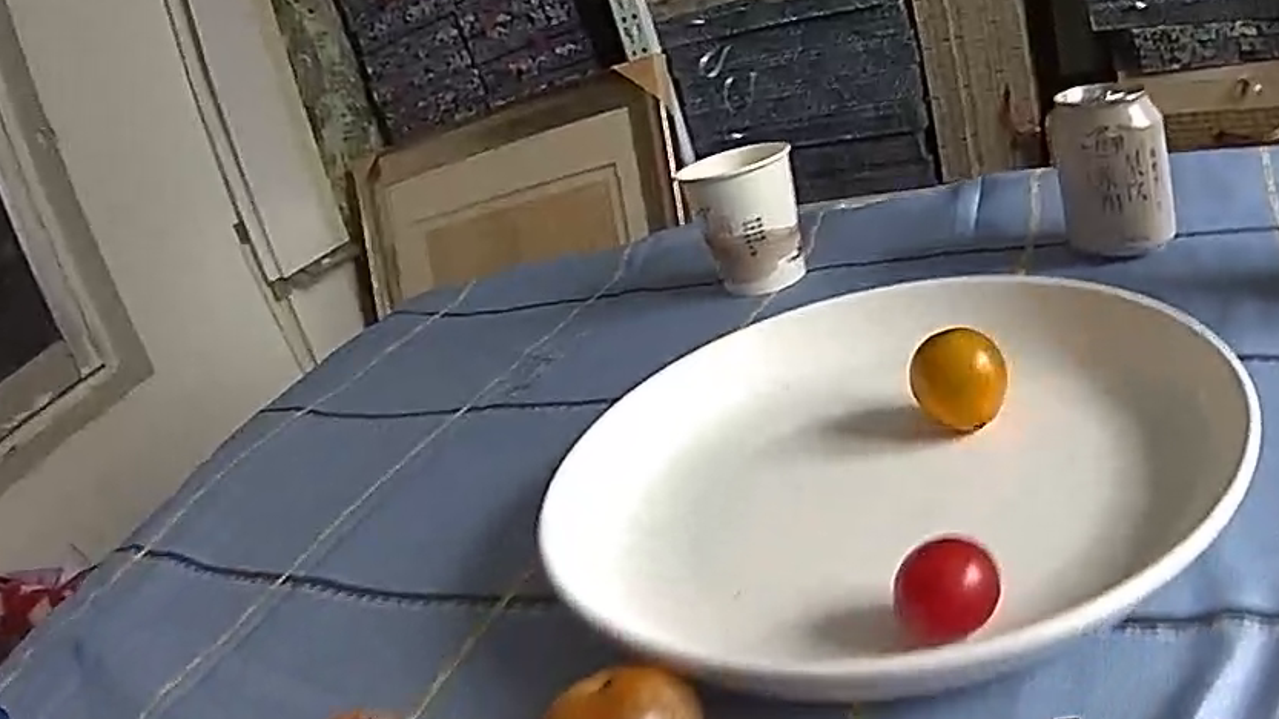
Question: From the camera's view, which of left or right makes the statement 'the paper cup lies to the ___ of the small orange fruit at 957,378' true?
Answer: Left.

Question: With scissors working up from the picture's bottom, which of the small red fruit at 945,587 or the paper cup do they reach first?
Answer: The small red fruit.

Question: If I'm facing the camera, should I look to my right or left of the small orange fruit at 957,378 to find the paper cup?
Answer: Right.

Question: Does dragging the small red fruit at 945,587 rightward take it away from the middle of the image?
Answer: Yes.

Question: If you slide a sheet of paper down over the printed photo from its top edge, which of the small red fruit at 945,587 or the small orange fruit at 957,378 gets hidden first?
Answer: The small orange fruit.

